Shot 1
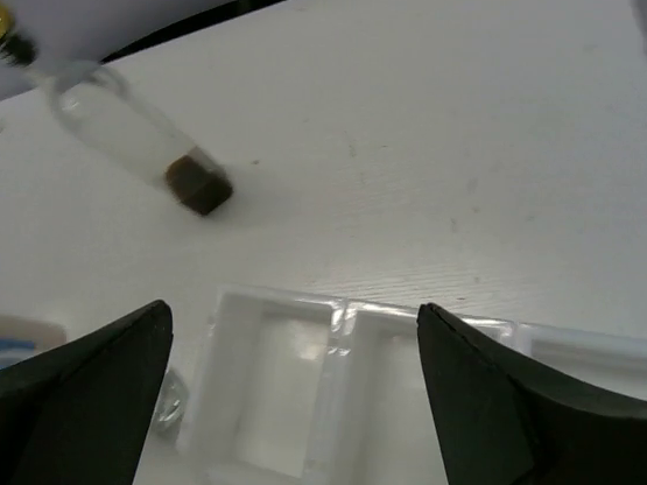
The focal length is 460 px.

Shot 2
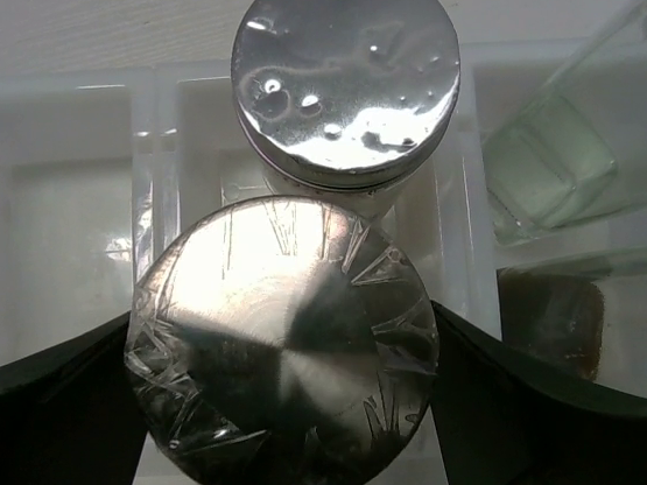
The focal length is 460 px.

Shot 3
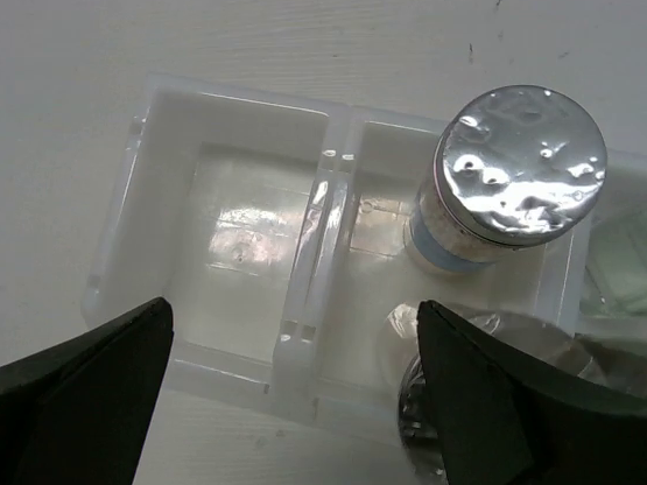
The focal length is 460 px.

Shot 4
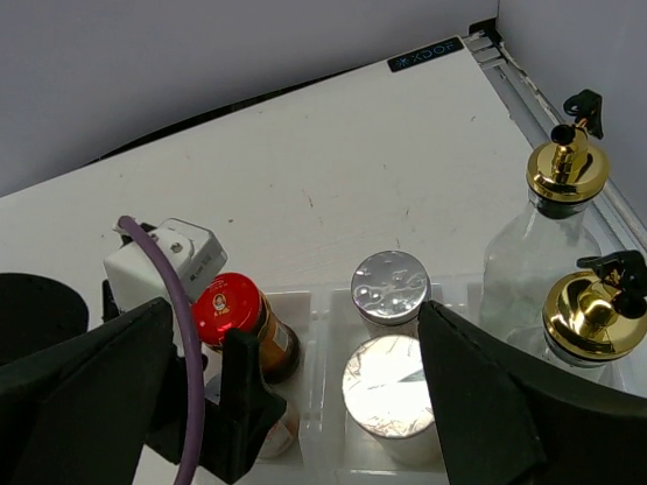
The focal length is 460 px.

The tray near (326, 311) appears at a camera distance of 0.42 meters.
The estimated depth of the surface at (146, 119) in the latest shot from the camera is 0.76 meters.
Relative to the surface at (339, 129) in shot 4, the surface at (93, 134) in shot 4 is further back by 0.11 meters.
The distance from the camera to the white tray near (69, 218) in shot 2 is 0.26 meters.
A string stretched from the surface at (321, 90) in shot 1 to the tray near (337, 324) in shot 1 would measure 0.29 meters.
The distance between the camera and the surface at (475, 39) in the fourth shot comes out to 0.70 meters.
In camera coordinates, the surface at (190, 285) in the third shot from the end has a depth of 0.10 meters.
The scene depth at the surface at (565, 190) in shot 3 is 0.16 meters.
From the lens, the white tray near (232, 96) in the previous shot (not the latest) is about 0.26 meters away.
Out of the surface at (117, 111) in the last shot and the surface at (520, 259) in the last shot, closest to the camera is the surface at (520, 259) in the last shot.
